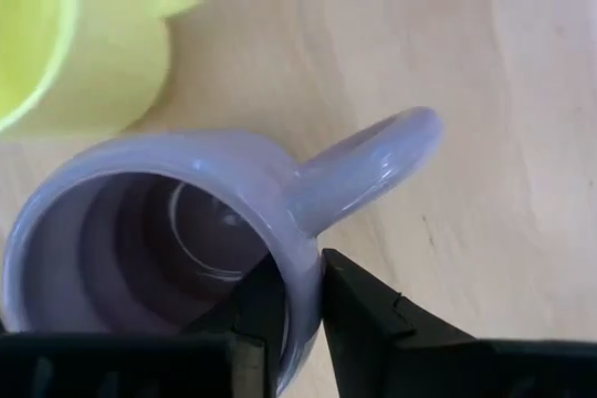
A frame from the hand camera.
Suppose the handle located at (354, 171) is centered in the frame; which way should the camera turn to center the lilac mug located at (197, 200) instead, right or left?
Left

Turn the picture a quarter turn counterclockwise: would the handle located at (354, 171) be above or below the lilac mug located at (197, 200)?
Above

